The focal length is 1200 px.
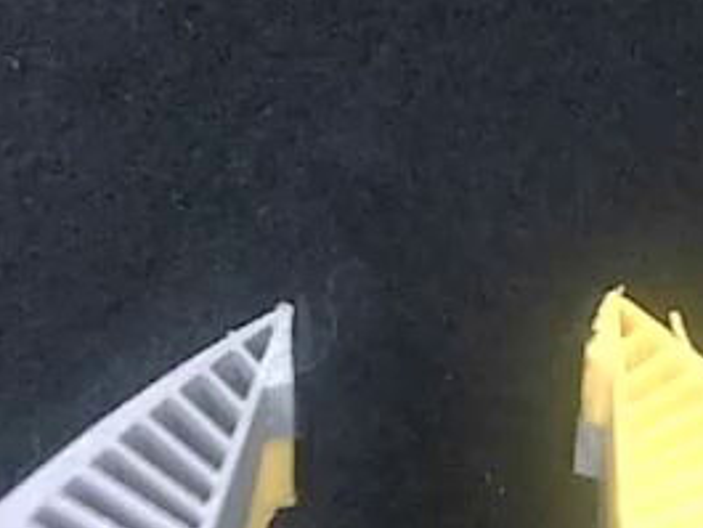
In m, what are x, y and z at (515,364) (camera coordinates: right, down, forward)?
(0.024, 0.015, 0.174)

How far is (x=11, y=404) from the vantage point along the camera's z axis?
0.16m

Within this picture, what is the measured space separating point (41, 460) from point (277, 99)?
0.188 feet

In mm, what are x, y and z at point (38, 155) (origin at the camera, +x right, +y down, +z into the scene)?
(-42, -15, 165)

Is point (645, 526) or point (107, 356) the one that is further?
point (107, 356)

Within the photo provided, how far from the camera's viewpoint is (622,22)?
18.3cm

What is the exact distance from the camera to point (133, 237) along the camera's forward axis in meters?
0.17

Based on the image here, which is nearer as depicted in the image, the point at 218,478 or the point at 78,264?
the point at 218,478

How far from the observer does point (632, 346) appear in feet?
0.42

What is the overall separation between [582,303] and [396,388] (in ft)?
0.10

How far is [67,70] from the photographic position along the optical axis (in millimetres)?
166

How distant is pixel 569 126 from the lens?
0.18 m

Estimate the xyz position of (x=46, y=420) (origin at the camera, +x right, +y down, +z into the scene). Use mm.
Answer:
(-39, 20, 162)

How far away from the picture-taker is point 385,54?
0.575 ft

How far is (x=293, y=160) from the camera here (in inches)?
6.74

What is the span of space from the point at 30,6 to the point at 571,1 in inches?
3.13

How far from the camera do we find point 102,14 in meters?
0.17

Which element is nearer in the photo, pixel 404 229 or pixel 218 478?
pixel 218 478

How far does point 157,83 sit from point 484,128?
48 millimetres

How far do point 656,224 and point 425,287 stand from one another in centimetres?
3.8

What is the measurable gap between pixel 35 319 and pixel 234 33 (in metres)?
0.05
